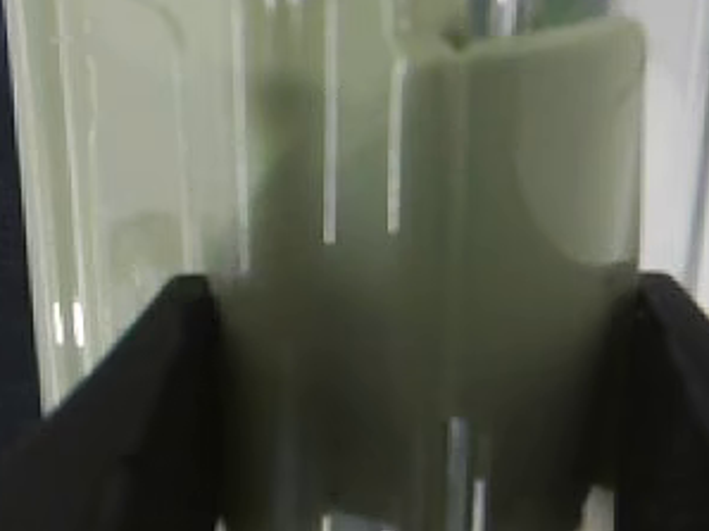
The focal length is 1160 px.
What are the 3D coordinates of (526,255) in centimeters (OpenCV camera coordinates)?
(1.4, -0.1, 9.6)

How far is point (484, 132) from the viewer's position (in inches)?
3.53

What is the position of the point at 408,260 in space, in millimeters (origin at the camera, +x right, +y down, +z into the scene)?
(4, 0, 94)

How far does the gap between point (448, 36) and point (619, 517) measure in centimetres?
5.3

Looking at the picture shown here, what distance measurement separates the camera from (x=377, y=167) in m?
0.092

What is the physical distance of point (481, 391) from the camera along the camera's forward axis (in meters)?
0.099

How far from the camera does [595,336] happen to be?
0.103 meters

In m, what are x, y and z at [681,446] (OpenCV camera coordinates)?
(0.025, 0.014, 0.092)

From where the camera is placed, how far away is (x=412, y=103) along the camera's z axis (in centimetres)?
8.9

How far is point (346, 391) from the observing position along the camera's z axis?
0.101 metres

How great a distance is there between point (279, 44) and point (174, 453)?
33 millimetres

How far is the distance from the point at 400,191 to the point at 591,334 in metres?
0.023

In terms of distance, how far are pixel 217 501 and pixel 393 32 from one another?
0.048 metres

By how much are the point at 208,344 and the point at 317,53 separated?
30mm

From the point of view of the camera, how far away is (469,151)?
3.54 inches

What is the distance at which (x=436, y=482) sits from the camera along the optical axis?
0.333 feet

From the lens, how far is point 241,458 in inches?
4.38
